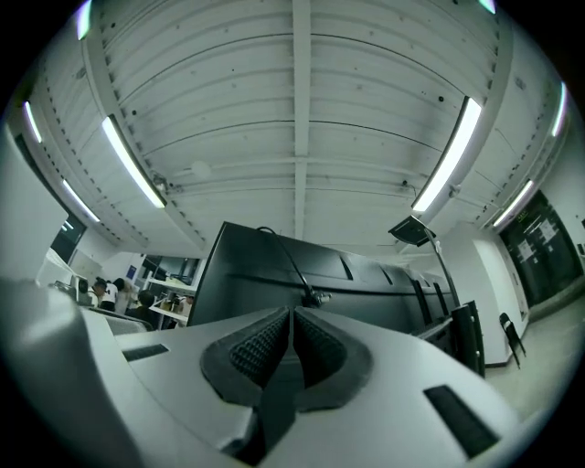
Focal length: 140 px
In camera coordinates, point (202, 196) has a depth of 161.4 cm.
When point (283, 247) and point (321, 242) are compared by camera distance, the farther is point (321, 242).
Relative to the camera, point (235, 224) sits at a depth of 29.6 cm.
Point (199, 321) lies at roughly 14.9 cm from the camera.
Out of point (300, 257) and point (389, 180), the one further from the camera is point (389, 180).
